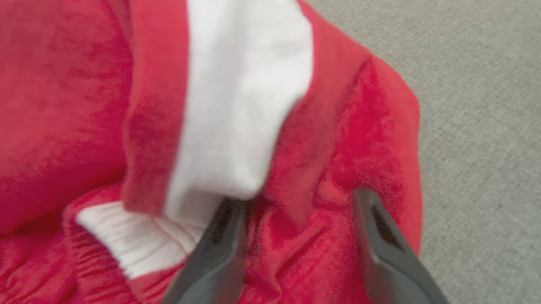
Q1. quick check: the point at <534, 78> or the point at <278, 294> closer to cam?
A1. the point at <278, 294>

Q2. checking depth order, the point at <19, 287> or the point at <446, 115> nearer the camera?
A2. the point at <19, 287>

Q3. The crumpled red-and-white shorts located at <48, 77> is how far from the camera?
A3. approximately 9.9 cm

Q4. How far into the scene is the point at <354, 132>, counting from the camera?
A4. approximately 10.8 cm

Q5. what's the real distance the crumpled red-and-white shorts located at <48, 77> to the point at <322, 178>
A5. approximately 7.7 cm

